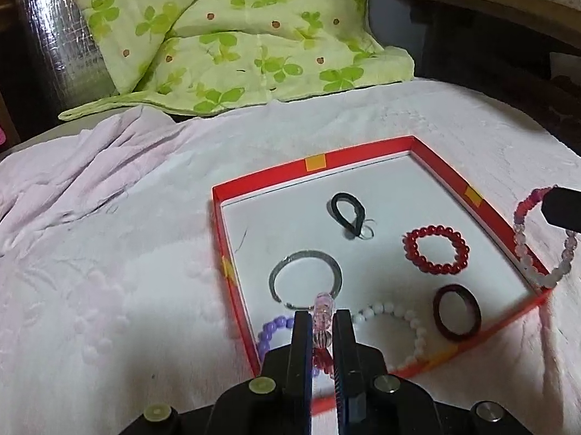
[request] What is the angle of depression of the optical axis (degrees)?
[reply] 42°
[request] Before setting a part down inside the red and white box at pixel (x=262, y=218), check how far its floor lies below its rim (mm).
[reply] 21 mm
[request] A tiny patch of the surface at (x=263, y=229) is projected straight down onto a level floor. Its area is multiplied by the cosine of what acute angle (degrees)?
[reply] 1°
